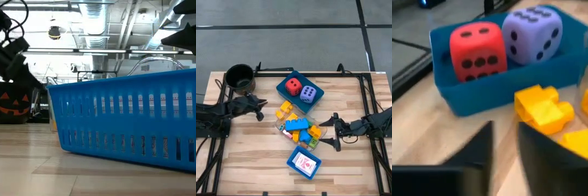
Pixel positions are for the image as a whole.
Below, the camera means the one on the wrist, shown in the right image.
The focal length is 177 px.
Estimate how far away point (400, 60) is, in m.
2.122
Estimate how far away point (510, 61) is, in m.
0.344
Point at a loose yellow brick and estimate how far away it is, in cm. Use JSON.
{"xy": [544, 108], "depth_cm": 22.2}
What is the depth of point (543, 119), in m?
0.211
